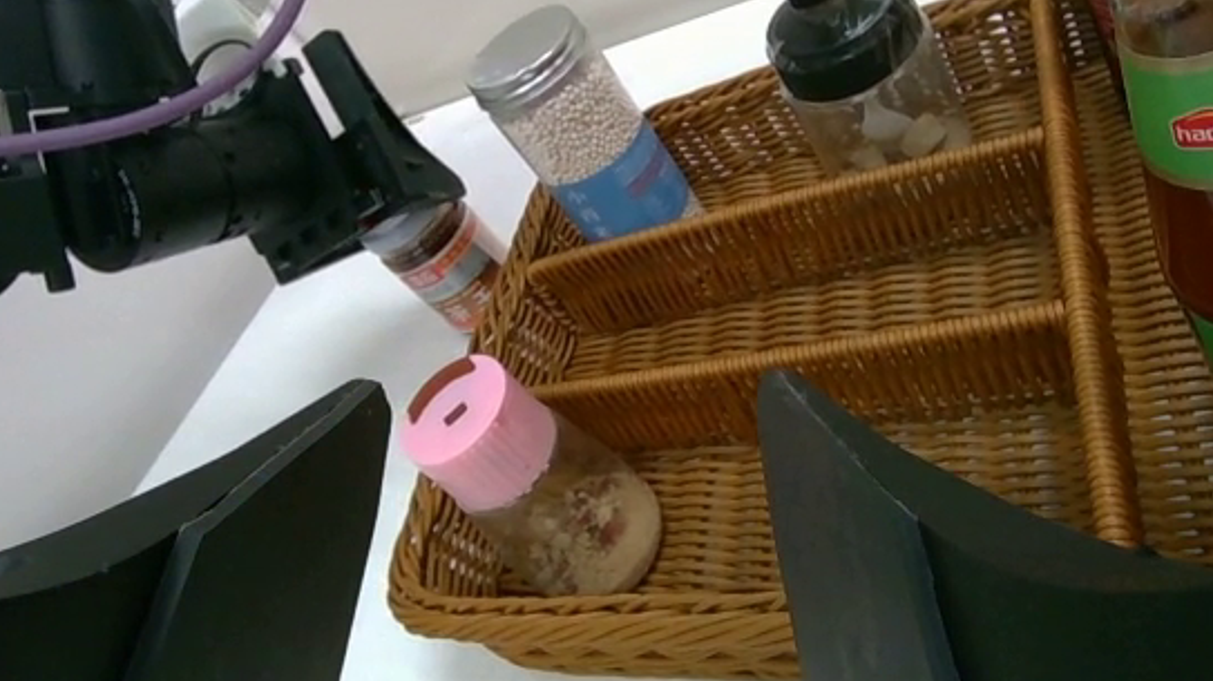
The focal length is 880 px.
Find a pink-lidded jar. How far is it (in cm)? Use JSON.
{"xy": [568, 516], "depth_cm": 32.7}
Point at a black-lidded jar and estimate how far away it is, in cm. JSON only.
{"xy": [852, 48], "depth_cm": 33.4}
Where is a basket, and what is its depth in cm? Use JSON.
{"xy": [970, 295], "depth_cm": 35.6}
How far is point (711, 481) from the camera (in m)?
0.371
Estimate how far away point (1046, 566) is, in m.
0.068
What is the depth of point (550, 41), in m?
0.382
